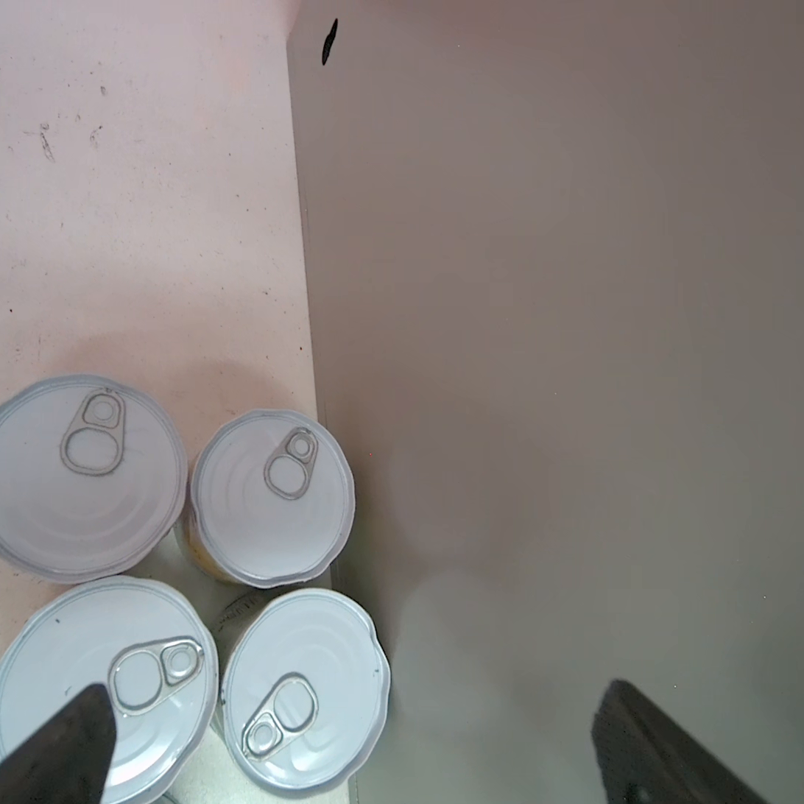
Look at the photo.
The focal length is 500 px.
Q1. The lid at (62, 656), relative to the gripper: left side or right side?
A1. Left

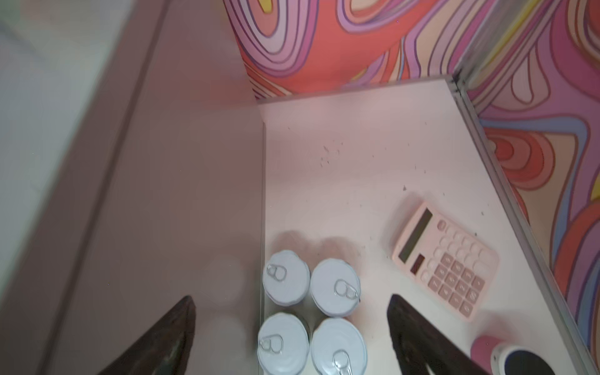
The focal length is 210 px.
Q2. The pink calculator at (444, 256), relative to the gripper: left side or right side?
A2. Right

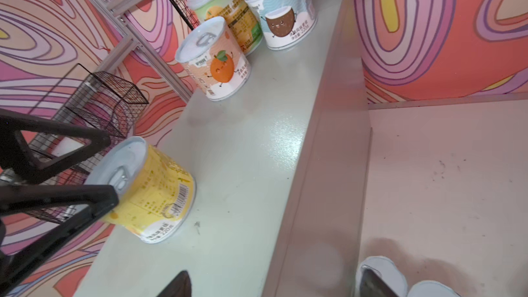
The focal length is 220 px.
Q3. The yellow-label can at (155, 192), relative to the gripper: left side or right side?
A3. Left

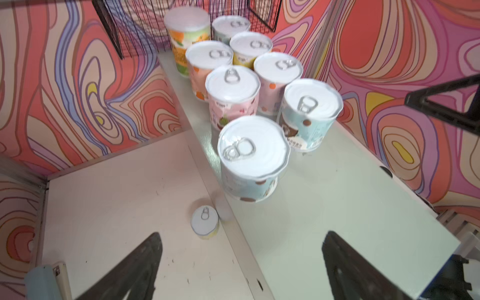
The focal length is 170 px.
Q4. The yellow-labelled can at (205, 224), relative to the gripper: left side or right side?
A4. Left

